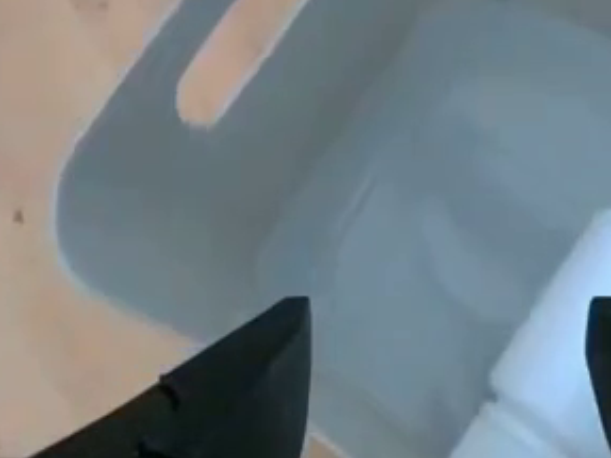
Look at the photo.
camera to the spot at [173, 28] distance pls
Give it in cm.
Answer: ~15.3 centimetres
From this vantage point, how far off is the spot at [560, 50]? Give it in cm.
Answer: ~19.9 centimetres
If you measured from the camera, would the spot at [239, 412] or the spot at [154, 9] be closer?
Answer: the spot at [239, 412]
